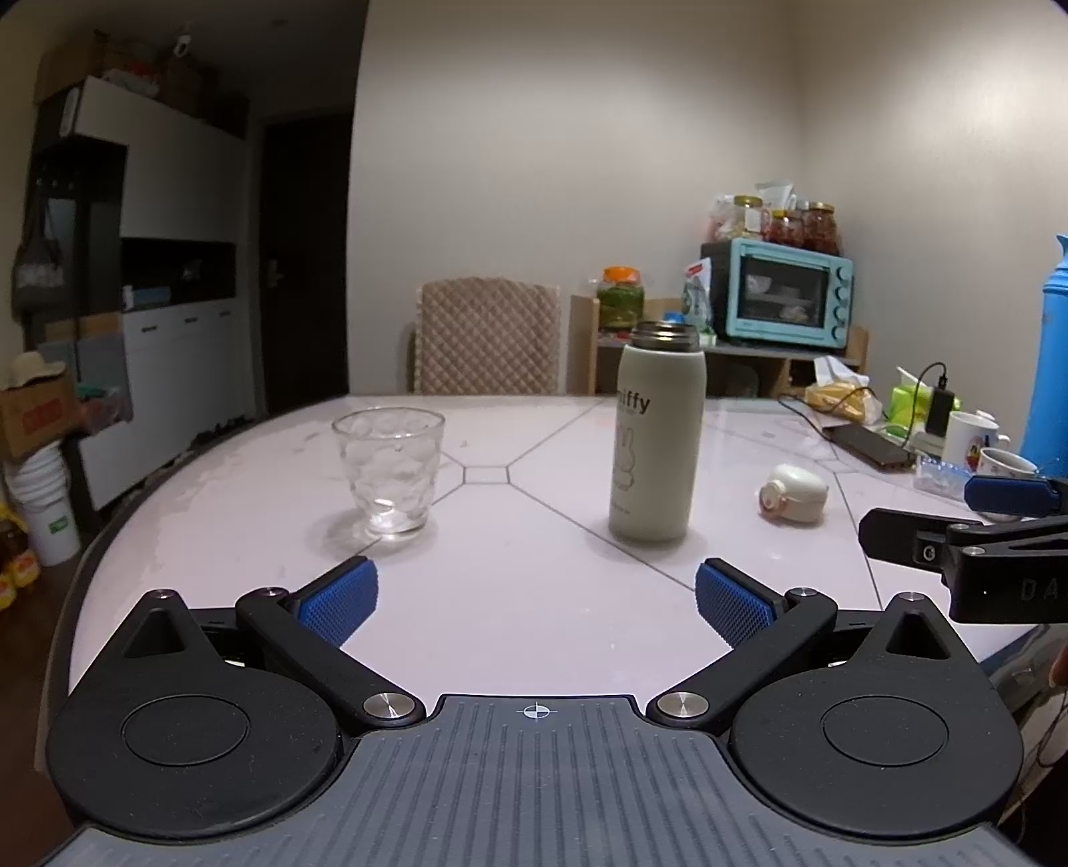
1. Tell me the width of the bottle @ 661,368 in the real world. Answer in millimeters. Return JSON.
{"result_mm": 62}
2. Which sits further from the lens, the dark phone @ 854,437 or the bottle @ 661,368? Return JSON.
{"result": "dark phone"}
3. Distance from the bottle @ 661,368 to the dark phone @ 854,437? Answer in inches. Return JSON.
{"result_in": 18.3}
